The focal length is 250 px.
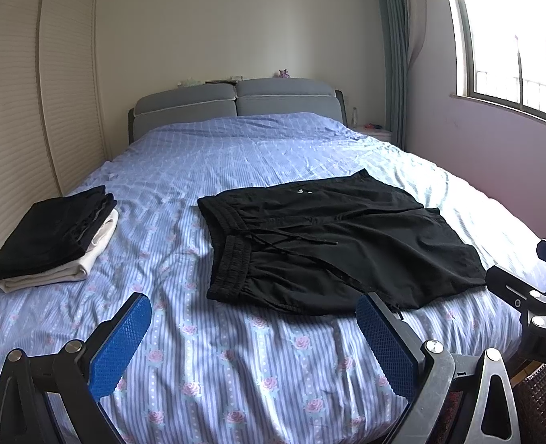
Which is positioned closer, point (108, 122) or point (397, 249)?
point (397, 249)

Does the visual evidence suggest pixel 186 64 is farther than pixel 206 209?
Yes

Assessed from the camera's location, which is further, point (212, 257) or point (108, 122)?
point (108, 122)

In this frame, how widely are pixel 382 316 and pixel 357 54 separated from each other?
2722mm

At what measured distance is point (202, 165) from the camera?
2.909 feet

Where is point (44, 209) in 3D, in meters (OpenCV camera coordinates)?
(-0.577, -0.034, 0.426)

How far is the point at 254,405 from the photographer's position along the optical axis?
23.6 centimetres

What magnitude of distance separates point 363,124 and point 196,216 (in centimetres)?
239.4

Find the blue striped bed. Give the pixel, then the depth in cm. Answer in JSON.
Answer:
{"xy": [216, 374], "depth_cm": 26.2}

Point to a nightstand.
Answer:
(373,132)

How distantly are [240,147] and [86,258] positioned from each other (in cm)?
87.5

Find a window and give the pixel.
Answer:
[518,40]

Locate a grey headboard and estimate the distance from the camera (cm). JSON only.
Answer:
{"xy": [237, 104], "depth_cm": 187.4}

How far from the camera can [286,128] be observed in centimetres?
152.9

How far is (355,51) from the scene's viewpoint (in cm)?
198.6

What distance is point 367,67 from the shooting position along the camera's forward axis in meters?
2.081

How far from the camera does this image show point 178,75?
1.882 meters

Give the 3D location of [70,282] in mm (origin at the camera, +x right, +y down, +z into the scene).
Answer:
(-406, 123, 365)

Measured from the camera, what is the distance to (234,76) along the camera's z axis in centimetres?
199.3

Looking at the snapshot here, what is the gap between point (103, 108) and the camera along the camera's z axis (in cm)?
185.8

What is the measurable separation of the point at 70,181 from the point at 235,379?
2.017 metres
